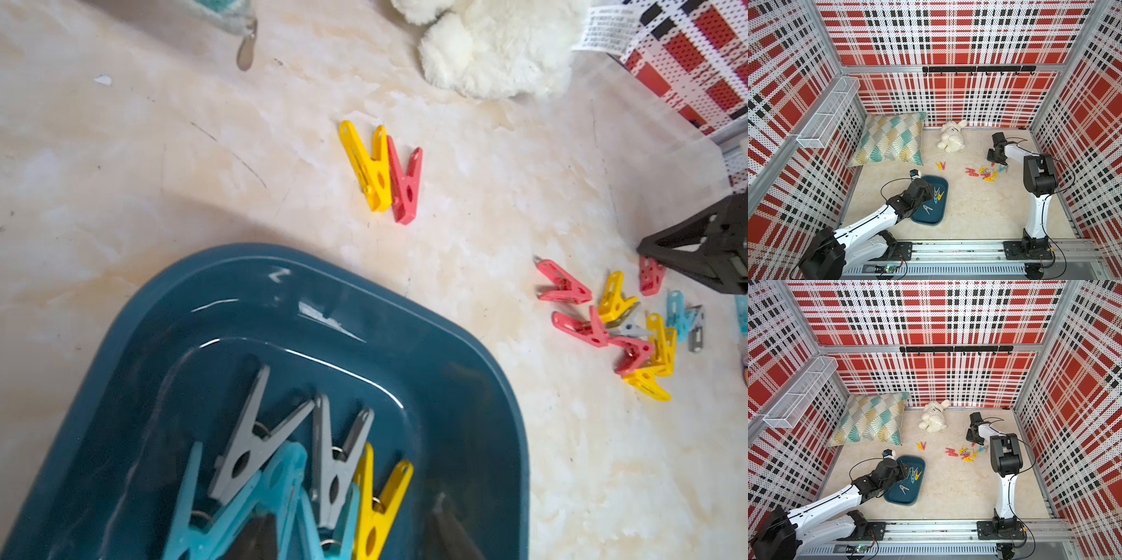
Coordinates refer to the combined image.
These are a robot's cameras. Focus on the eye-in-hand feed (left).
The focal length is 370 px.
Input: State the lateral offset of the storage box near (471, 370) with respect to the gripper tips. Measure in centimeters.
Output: Close to 5.5 centimeters right.
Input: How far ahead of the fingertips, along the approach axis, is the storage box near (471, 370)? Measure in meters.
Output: The storage box near (471, 370): 0.077 meters.
